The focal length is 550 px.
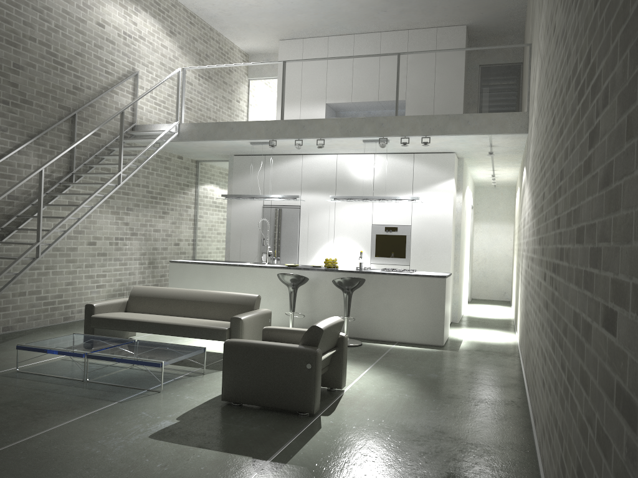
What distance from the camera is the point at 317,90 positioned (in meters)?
12.5

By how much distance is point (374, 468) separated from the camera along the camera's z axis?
135 inches

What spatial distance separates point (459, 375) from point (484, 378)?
26cm

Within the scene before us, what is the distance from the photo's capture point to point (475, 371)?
6.17 metres

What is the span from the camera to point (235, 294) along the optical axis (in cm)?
678

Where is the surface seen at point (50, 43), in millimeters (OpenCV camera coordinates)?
(-3826, -2795, 7881)

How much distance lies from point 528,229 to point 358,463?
405 cm

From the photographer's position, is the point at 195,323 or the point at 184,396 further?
the point at 195,323

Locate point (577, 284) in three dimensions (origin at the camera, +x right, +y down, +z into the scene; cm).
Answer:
(106, 19, 227)

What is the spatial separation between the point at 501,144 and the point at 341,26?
5063mm

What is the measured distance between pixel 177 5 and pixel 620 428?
37.1 feet

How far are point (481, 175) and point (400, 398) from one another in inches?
336

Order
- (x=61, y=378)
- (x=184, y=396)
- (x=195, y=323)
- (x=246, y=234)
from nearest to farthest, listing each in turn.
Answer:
(x=184, y=396) < (x=61, y=378) < (x=195, y=323) < (x=246, y=234)

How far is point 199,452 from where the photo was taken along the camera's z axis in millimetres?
3564

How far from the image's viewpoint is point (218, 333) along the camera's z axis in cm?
599

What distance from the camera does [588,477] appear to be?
1828mm

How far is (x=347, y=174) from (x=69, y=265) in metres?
4.87

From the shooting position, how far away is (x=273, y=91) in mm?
13755

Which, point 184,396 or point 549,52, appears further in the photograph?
point 184,396

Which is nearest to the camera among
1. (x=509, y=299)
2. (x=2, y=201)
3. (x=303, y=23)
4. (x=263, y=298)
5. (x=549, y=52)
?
(x=549, y=52)

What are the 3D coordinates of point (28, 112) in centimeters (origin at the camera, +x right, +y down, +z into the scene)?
(-397, -173, 756)

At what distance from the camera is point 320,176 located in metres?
10.2

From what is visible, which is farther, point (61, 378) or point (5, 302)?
point (5, 302)
